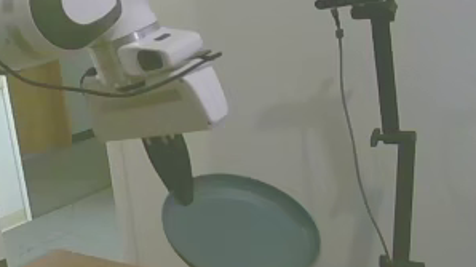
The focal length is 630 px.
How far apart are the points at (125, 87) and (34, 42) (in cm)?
14.0
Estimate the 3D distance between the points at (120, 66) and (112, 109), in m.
0.089
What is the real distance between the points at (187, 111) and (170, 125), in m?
0.036
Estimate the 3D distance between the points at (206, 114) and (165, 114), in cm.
6.1
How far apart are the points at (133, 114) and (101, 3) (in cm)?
15.9
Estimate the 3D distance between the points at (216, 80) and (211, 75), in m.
0.008
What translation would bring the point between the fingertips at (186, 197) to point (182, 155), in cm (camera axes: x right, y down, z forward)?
-0.6, -5.1, -2.9
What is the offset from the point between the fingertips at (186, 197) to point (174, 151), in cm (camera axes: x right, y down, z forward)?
-1.6, -5.7, -4.2
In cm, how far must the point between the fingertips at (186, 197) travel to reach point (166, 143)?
8.2
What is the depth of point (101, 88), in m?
0.768
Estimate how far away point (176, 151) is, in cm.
75.1
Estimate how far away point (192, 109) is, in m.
0.687
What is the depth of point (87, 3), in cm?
62.2
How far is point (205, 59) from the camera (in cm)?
68.9
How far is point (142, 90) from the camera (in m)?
0.723
